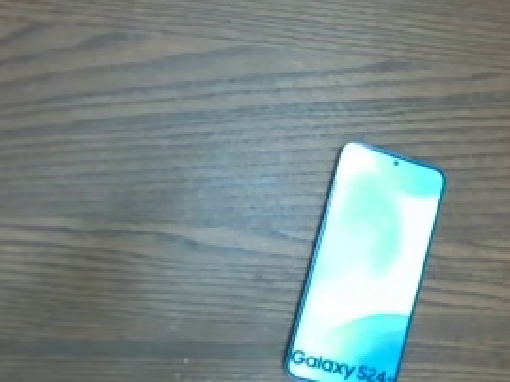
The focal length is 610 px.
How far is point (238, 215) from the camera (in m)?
0.394
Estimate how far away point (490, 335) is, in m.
0.428
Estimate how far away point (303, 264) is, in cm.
40.1
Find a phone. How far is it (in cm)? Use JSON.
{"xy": [386, 192], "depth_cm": 40.5}
